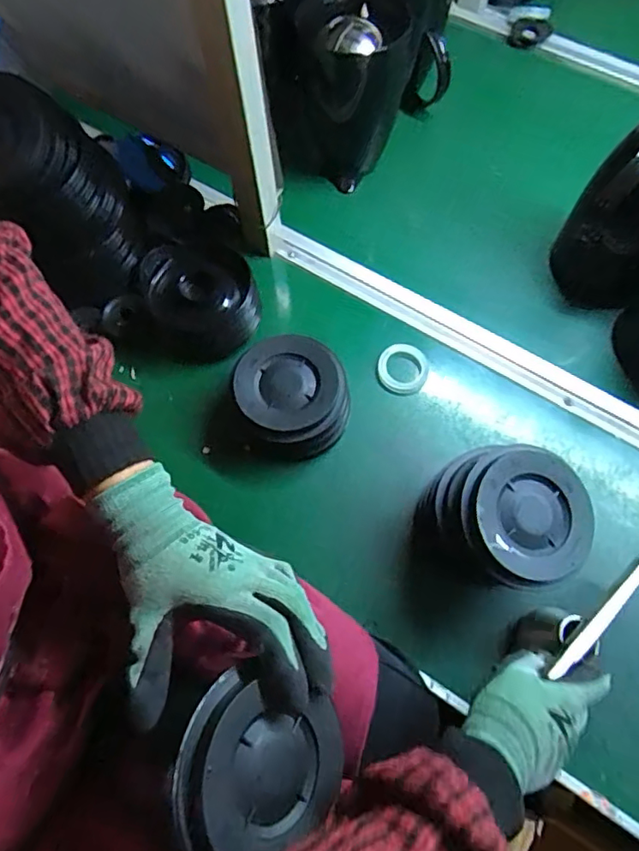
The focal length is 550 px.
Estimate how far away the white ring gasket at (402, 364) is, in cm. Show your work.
Edges: (375, 369), (429, 369)
True size: about 6.2 cm
Apparent size = 429 - 375 = 54 px
Distance from the camera = focal length * true size / apparent size = 550 * 6.2 / 54 = 63.1 cm
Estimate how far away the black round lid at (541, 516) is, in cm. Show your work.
Edges: (532, 446), (532, 587)
True size: about 11.8 cm
Apparent size = 587 - 446 = 141 px
Distance from the camera = focal length * true size / apparent size = 550 * 11.8 / 141 = 46.0 cm
